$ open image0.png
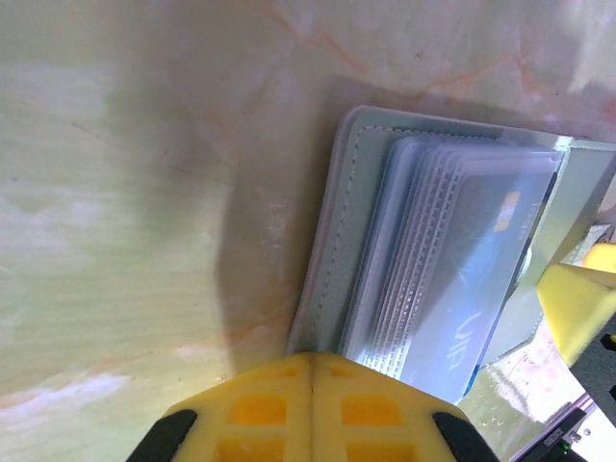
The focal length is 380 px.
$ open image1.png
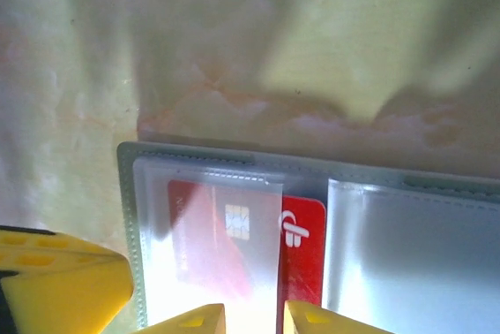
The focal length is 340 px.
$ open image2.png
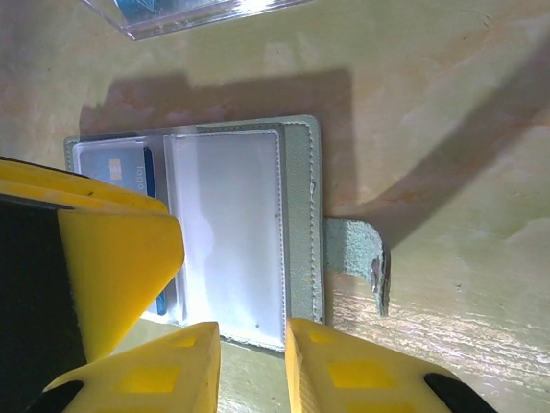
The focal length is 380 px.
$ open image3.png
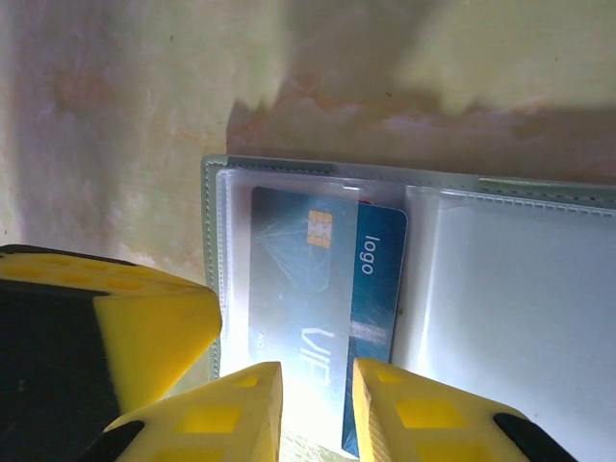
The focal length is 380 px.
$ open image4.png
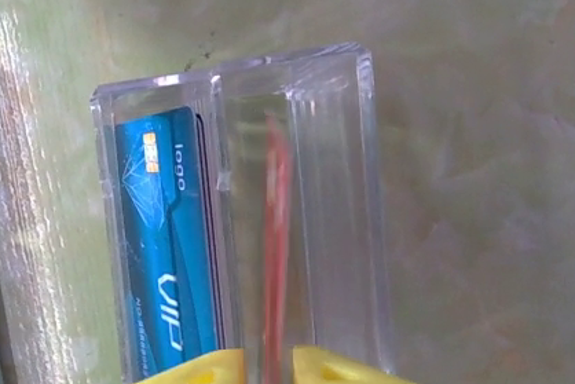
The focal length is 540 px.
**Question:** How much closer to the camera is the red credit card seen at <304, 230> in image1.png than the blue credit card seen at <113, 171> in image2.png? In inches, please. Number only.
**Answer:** 3.9

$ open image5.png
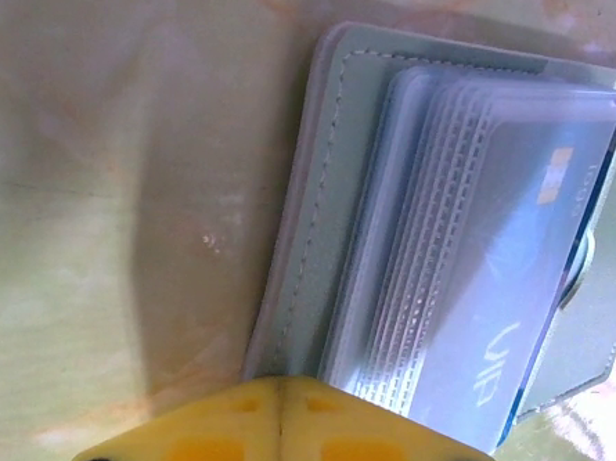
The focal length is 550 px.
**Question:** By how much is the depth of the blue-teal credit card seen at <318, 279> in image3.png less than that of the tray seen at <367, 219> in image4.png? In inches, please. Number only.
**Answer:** 1.9

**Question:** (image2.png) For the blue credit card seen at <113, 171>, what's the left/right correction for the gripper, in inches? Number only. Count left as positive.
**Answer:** 2.8

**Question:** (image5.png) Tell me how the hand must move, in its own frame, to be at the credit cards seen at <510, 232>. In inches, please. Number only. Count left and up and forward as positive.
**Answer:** (-1.6, 0.8, 0.6)

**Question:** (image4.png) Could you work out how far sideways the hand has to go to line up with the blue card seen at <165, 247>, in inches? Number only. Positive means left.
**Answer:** 1.0

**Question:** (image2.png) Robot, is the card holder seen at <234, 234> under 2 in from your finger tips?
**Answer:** No

